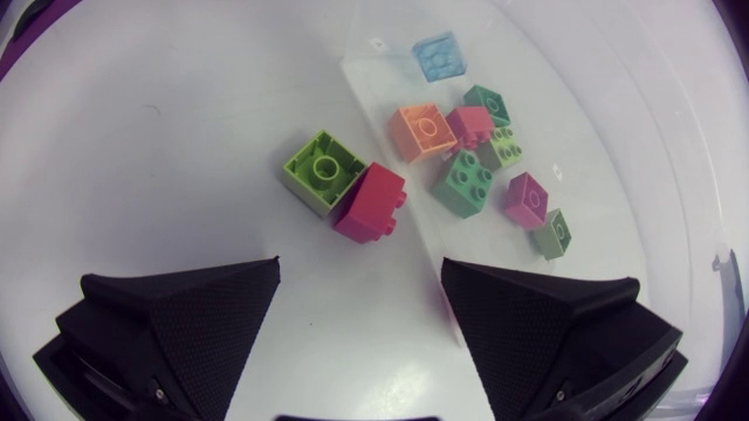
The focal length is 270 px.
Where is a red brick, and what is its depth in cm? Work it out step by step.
Location: (369, 201)
Edges: (355, 196), (394, 219)
Span in pixels = √((394 - 355)² + (219 - 196)²) = 45 px
Physical span ≈ 2.1 cm
Depth = focal length × physical span / span in pixels = 270 × 2.1 / 45 = 12.6 cm
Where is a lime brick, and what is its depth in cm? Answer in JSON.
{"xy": [322, 170], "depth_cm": 14.1}
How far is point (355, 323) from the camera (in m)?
0.132
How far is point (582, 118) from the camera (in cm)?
34.3
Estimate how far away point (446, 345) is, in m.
0.143
